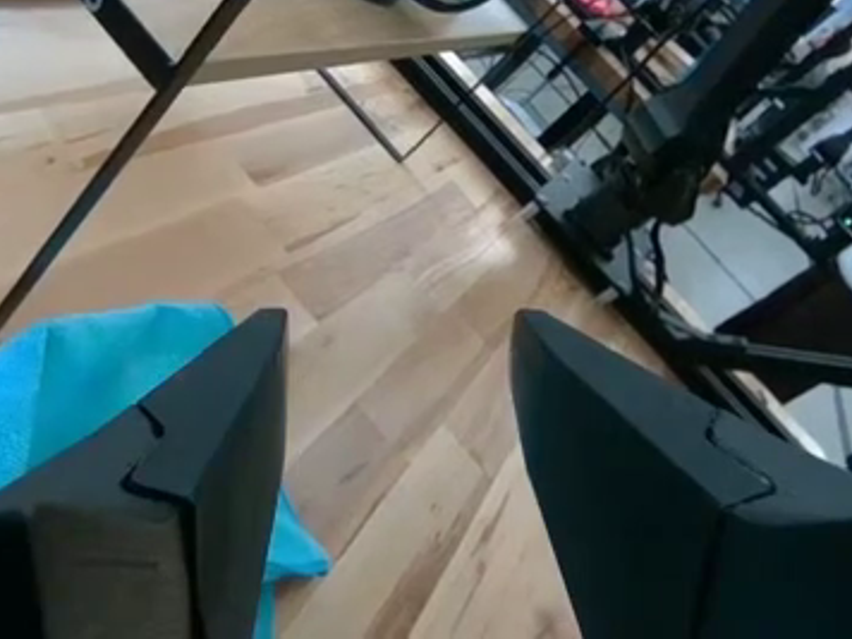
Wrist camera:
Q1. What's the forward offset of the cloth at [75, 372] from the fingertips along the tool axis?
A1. 0.155 m

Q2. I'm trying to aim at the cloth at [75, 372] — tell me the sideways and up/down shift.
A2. 0.111 m to the left, 0.099 m down

